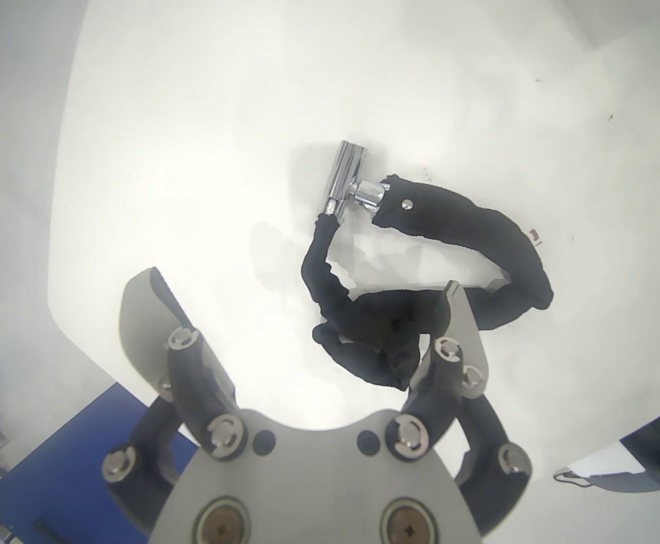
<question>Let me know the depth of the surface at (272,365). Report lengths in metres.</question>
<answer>About 0.26 metres</answer>
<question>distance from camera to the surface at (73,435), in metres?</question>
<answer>About 0.62 metres</answer>
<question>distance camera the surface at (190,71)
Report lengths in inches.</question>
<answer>About 7 inches</answer>
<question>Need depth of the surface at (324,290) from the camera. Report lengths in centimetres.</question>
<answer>About 17 centimetres</answer>
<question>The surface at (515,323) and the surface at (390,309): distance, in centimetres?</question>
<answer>About 9 centimetres</answer>
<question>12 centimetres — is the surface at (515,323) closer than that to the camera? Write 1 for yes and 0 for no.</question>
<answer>0</answer>
